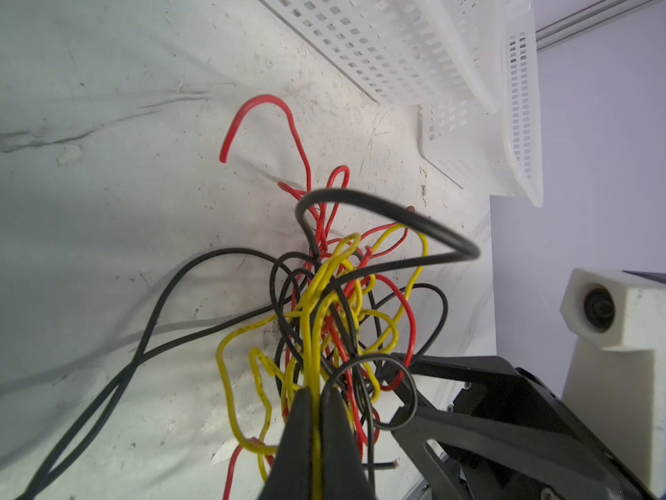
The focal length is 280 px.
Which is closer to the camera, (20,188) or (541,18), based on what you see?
(20,188)

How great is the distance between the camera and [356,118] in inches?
10.75

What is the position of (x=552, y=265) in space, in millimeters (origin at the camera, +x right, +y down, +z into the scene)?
(469, 30, 630)

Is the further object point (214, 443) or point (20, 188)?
point (214, 443)

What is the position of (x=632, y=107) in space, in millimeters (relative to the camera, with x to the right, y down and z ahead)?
(569, -254, 565)

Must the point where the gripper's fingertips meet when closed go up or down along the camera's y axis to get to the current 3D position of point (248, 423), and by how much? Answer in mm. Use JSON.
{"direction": "down", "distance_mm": 50}

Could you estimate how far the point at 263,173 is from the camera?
7.44 inches

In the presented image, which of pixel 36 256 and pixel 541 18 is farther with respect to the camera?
pixel 541 18

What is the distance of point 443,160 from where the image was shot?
370 mm

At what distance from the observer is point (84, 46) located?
11.9cm

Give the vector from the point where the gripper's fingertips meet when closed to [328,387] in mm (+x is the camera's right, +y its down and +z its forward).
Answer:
(4, -8, -2)

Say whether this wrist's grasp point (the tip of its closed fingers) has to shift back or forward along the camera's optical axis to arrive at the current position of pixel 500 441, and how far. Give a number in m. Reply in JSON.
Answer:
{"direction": "forward", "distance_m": 0.028}

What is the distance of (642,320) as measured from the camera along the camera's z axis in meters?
0.127

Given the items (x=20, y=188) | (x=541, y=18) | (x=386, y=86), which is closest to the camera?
(x=20, y=188)

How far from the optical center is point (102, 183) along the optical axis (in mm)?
122

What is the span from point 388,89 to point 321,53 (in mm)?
68

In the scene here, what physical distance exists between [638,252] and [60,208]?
0.805 meters

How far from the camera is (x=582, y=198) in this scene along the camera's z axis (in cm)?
60.6

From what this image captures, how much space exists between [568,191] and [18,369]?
82.1 centimetres

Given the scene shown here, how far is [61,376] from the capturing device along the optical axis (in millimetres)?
110

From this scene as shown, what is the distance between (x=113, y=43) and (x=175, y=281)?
11.1cm

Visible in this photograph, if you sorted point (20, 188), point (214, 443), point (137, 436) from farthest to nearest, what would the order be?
point (214, 443) > point (137, 436) > point (20, 188)

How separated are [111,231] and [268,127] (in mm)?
115

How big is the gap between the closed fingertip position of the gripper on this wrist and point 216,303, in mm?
93

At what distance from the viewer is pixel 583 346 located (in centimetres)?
15.6

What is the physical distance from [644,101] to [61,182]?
858 millimetres

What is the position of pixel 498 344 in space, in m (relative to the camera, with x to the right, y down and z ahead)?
(0.387, 0.208, 0.689)
